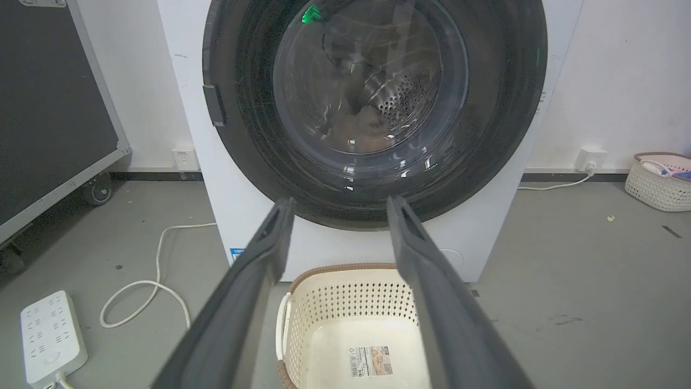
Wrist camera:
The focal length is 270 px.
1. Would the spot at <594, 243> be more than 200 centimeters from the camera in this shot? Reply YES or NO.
NO
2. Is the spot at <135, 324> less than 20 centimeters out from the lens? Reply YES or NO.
NO
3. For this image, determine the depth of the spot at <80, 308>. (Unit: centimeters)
62.5 centimeters
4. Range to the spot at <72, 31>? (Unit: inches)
31.0 inches
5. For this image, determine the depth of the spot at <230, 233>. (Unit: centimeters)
57.4 centimeters
